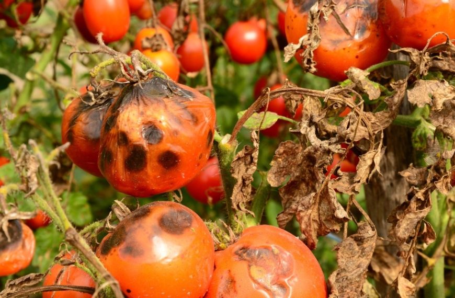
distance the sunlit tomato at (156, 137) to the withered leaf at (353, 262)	135 mm
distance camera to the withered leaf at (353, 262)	515 mm
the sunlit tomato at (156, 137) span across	70 mm
